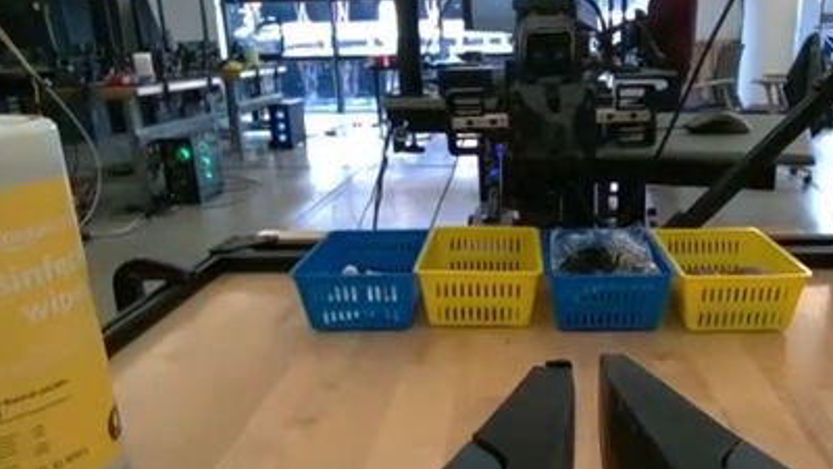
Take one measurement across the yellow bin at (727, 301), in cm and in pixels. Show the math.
True size ≈ 11.0 cm
Edges: (675, 279), (809, 279)
Size in the image = 809 - 675 = 134 px
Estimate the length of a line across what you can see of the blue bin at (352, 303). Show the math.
True size ≈ 10.4 cm
Edges: (296, 282), (415, 279)
Size in the image = √((415 - 296)² + (282 - 279)²) = 119 px
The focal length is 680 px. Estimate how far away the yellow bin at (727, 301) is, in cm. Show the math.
Depth = focal length · true size / size in the image = 680 · 11.0 / 134 = 55.8 cm
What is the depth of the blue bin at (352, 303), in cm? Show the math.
Depth = focal length · true size / size in the image = 680 · 10.4 / 119 = 59.4 cm
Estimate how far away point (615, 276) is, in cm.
56.9
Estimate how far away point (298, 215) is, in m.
3.899
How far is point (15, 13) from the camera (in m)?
3.987
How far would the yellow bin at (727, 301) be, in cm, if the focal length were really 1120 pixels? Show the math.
Depth = focal length · true size / size in the image = 1120 · 11.0 / 134 = 91.9 cm
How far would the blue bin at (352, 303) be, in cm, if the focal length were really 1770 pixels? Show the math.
Depth = focal length · true size / size in the image = 1770 · 10.4 / 119 = 154.7 cm
